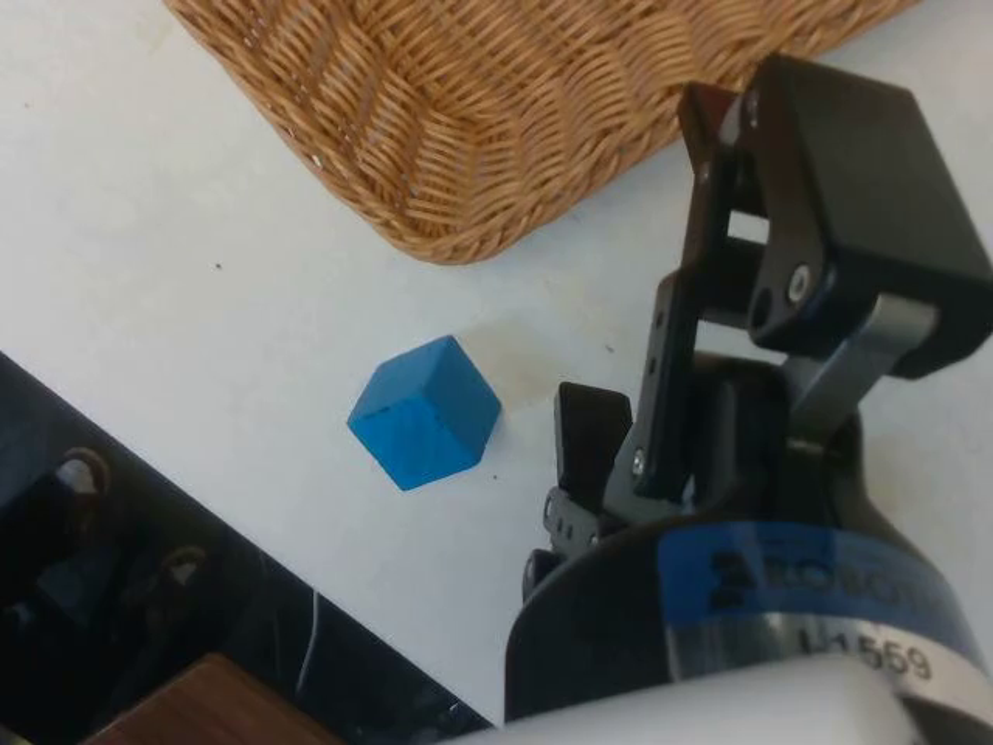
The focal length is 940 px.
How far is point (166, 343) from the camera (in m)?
0.526
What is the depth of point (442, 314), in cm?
46.8
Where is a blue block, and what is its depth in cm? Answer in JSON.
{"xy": [424, 413], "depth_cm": 44.2}
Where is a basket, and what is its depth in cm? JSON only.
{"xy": [466, 123], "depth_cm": 39.2}
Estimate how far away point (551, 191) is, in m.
0.348
